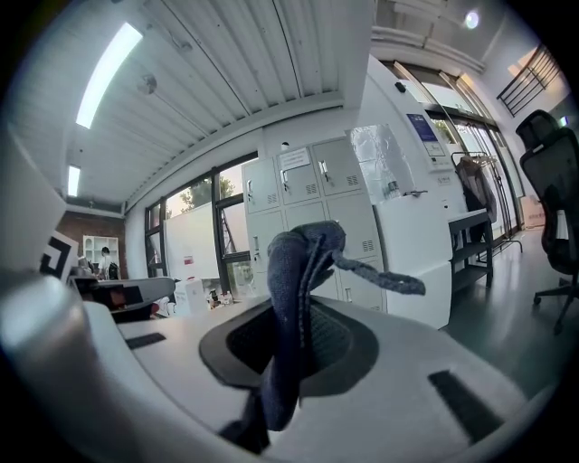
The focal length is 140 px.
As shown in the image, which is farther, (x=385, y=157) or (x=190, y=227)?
(x=190, y=227)

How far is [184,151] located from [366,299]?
3121mm

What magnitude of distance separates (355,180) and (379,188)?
0.687 ft

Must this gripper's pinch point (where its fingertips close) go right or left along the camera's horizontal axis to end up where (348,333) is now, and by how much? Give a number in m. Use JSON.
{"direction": "right", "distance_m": 0.034}

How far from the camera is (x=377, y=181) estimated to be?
87.6cm

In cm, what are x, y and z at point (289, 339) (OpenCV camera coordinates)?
(0.0, 7.5, 7.7)

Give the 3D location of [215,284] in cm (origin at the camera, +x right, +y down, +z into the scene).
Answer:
(-118.8, 88.9, 192.0)

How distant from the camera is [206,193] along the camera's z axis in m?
2.106

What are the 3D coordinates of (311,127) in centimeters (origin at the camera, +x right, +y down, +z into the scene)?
(25.6, -122.6, 143.4)

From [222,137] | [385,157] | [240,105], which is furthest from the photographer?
[222,137]

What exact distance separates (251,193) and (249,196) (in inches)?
1.41

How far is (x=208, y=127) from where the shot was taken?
5.067ft

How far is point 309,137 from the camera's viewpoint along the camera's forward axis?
1429 millimetres

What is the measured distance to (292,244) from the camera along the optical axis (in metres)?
0.095

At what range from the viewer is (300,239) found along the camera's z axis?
0.328 ft

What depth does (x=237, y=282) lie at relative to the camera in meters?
1.869

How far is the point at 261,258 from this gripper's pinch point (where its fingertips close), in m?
0.902

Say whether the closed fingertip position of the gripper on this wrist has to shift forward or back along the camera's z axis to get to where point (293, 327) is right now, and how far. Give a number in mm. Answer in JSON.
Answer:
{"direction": "back", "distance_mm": 28}

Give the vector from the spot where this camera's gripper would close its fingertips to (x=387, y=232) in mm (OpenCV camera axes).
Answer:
(615, -25, 645)

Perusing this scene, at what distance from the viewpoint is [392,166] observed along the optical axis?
848mm

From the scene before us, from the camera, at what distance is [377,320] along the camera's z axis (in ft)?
0.190

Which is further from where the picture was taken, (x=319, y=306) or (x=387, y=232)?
(x=387, y=232)

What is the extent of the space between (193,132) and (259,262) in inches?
84.54

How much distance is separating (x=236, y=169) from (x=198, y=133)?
0.832 m

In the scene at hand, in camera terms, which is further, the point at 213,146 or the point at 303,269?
the point at 213,146

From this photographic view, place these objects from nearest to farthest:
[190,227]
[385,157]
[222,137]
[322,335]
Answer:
1. [322,335]
2. [385,157]
3. [222,137]
4. [190,227]

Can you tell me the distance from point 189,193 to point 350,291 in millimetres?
2963
